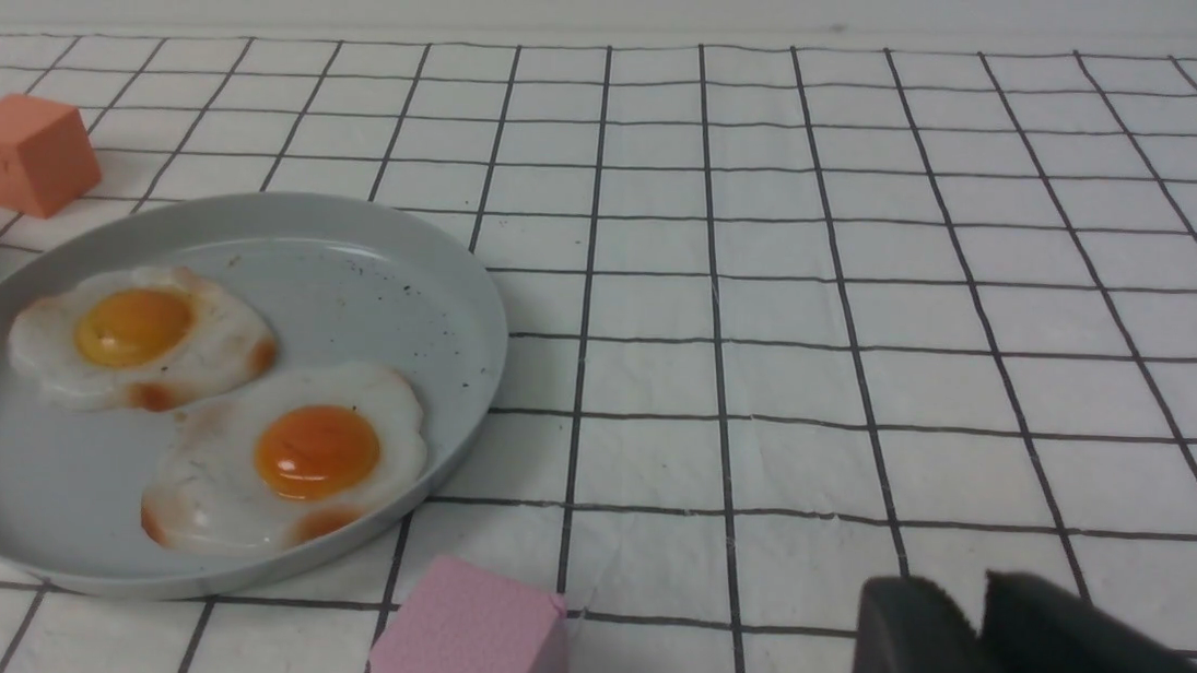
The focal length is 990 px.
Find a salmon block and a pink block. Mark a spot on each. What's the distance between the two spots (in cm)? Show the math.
Salmon block: pixel (22, 140), depth ≈ 39.6 cm
Pink block: pixel (469, 657), depth ≈ 22.2 cm
Offset across the image ≈ 25.3 cm
Depth offset = 39.6 − 22.2 = 17.4 cm
Straight-line distance = √(offset across the image² + depth offset²) = √(25.3² + 17.4²) = 30.7 cm
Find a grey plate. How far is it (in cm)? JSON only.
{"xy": [367, 287], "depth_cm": 37.6}
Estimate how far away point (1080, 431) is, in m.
0.317
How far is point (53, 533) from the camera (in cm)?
29.1
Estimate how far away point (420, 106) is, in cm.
48.3
